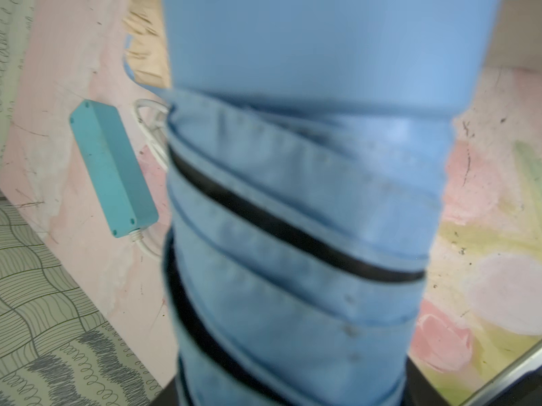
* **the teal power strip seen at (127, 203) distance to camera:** 11 in
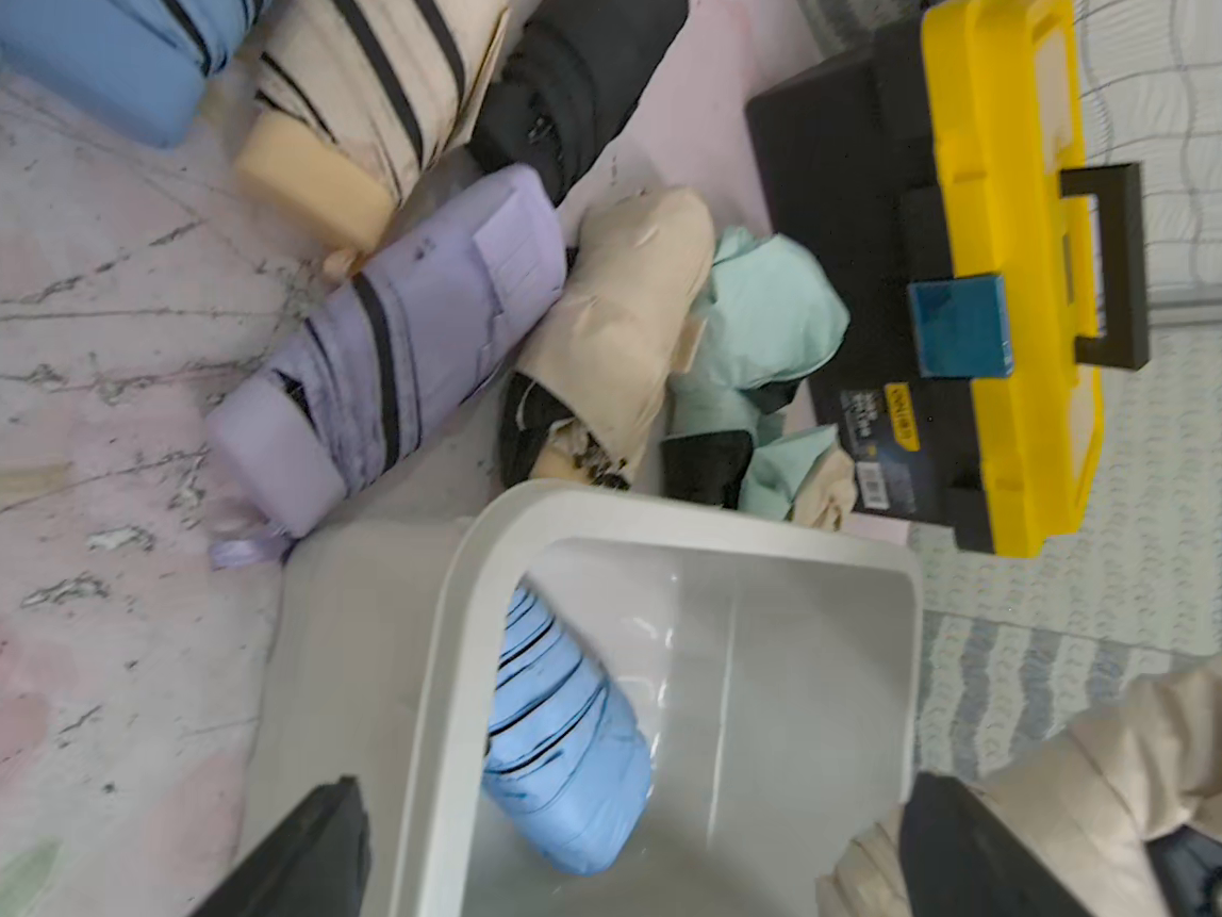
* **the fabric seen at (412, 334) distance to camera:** 10 in
